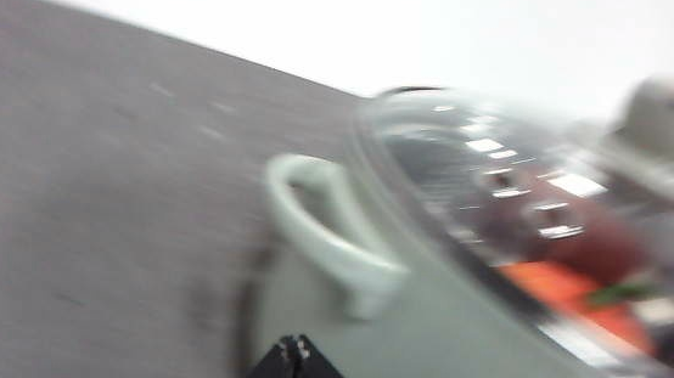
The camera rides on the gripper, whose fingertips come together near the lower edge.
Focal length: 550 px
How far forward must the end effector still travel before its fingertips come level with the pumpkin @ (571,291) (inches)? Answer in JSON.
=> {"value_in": 5.5}
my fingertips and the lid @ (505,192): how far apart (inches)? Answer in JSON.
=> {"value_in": 8.9}
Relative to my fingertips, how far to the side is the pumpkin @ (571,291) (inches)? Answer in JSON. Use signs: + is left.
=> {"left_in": -5.2}
